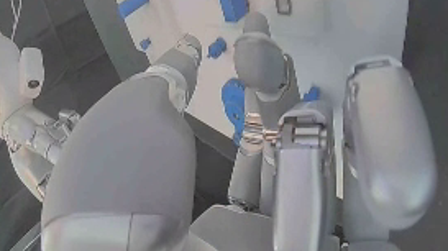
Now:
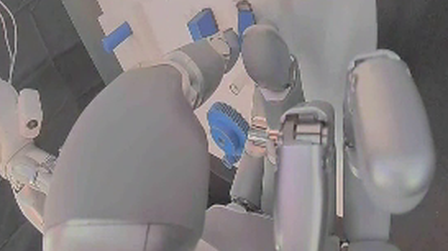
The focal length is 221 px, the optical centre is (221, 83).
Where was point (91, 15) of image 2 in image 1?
out of view
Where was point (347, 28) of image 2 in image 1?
[379, 13]
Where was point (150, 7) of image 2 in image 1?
out of view
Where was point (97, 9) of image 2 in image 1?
out of view
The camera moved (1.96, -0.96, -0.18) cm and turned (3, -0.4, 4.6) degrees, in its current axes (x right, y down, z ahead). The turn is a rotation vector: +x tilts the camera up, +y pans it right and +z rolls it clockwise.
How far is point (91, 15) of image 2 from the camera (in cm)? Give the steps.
Same point in image 1: out of view, so can't triangulate
Estimated depth ~ 41.6 cm
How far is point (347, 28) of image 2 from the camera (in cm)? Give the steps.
Same point in image 1: (379, 13)
Lens distortion: too large to triangulate
Estimated depth ~ 10.7 cm
